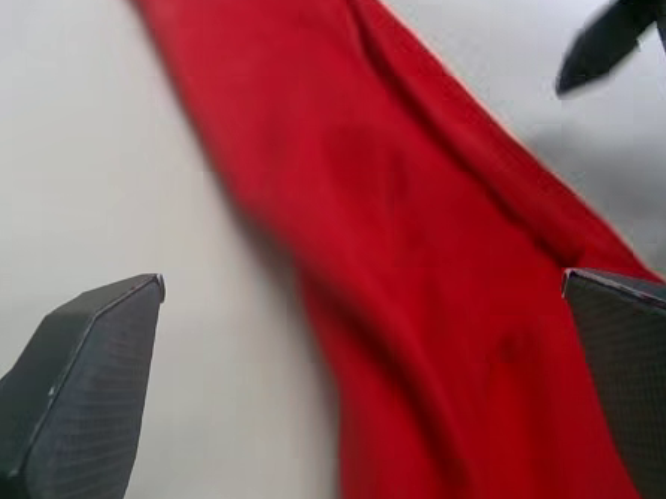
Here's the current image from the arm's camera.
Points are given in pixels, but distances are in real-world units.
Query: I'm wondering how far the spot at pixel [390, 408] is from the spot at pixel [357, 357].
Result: 1.8 centimeters.
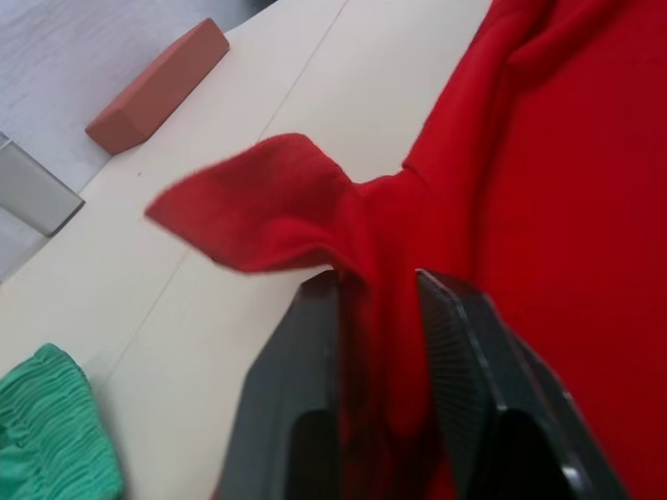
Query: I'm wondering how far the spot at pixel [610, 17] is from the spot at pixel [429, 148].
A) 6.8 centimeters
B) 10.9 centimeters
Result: B) 10.9 centimeters
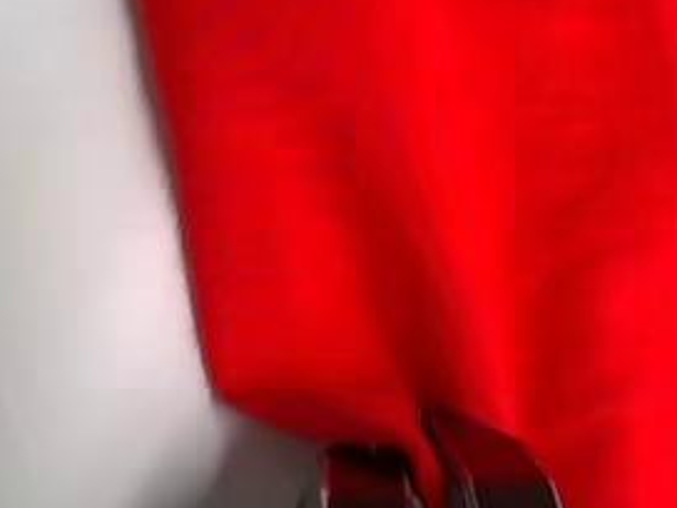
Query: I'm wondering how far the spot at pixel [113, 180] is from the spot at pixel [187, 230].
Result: 1.0 centimeters.
